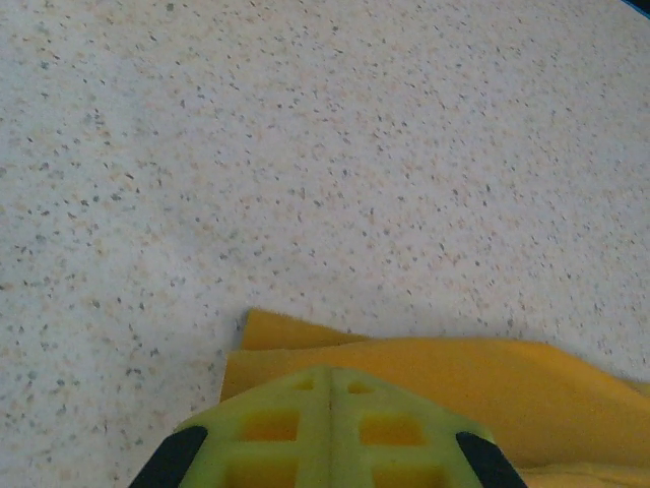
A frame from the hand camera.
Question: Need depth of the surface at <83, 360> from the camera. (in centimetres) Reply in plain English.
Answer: In camera coordinates, the surface at <83, 360> has a depth of 15.3 cm.

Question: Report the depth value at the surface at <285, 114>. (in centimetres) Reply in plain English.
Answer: The estimated depth of the surface at <285, 114> from the camera is 21.4 cm.

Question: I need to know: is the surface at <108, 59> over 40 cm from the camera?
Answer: Nope

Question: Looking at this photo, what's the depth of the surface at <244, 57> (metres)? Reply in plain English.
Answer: The distance between the lens and the surface at <244, 57> is 0.214 m.

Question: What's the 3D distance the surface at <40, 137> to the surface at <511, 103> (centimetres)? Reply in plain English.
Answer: The surface at <511, 103> lies at a distance from the surface at <40, 137> of about 28.5 cm.

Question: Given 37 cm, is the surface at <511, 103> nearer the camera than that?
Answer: Yep

